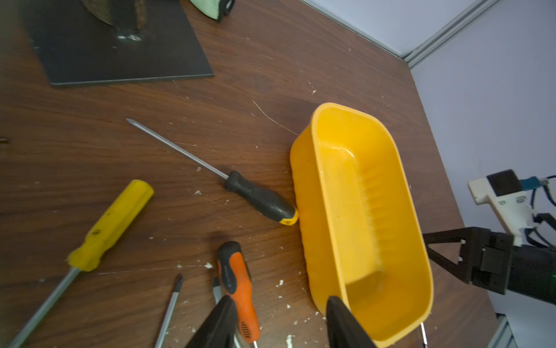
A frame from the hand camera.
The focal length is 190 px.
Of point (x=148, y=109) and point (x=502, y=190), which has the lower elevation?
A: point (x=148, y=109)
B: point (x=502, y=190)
A
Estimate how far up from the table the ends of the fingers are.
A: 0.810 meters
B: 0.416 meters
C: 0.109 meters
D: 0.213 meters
C
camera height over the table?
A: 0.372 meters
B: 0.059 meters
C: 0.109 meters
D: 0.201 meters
D
